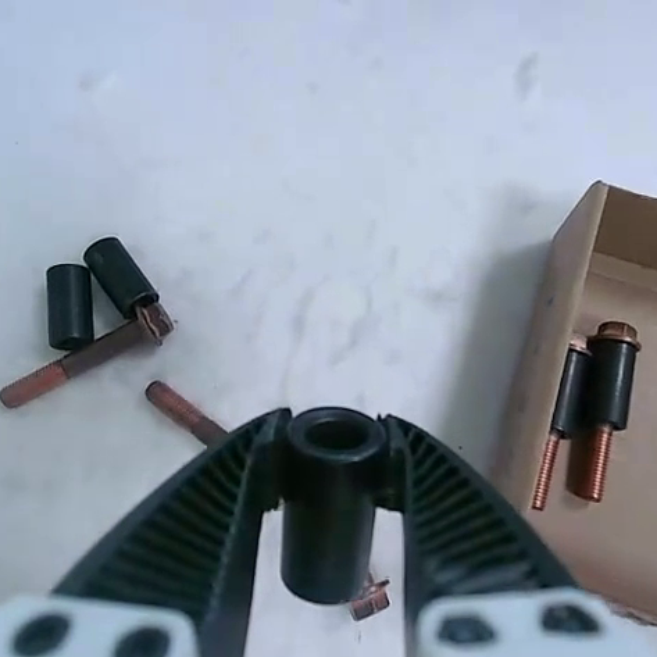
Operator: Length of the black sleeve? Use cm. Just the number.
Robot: 4.1
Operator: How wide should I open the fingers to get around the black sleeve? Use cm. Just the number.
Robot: 1.8
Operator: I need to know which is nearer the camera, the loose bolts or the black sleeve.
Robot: black sleeve
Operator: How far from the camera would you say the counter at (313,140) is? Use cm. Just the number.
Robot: 30.3
